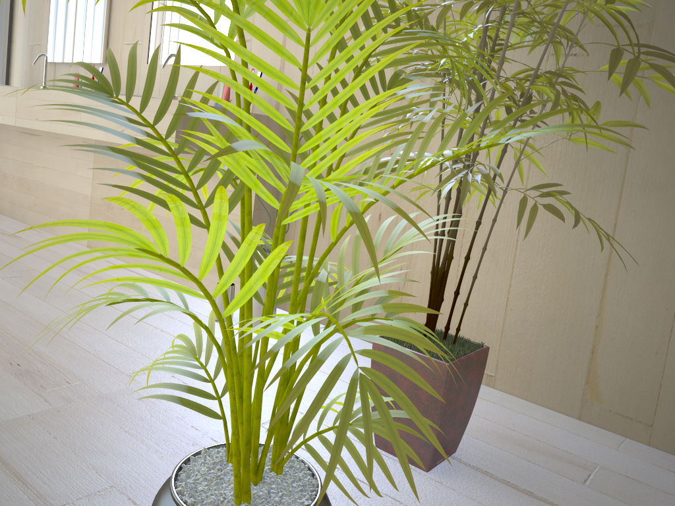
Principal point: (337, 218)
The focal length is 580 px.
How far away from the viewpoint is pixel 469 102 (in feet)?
3.75

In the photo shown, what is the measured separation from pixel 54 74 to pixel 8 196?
0.81 metres

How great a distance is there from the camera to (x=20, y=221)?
11.6ft

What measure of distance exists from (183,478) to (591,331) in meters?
1.27

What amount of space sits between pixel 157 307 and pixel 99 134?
0.70 meters

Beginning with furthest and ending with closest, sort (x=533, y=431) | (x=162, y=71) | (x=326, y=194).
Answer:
(x=162, y=71) → (x=533, y=431) → (x=326, y=194)

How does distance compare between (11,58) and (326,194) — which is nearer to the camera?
(326,194)

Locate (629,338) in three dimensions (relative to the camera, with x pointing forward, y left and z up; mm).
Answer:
(1595, -799, -329)

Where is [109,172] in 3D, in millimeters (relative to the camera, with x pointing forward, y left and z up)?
(2932, 1145, 227)

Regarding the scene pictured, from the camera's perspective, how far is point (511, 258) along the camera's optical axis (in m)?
1.80

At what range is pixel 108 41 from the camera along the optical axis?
3167 millimetres

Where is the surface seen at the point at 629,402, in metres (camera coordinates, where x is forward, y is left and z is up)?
(1.60, -0.80, -0.51)

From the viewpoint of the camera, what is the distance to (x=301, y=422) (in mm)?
525

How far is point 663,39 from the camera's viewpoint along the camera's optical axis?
153 cm

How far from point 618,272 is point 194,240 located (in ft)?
5.48

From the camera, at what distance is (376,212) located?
6.90 feet

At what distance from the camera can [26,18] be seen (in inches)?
148

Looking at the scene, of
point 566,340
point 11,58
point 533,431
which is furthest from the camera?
point 11,58

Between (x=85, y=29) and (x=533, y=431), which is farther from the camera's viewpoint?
(x=85, y=29)

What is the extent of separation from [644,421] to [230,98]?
1.96 m

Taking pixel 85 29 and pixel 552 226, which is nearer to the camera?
pixel 552 226

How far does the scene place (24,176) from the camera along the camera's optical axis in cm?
351

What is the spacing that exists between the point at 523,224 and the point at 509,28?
31.0 inches
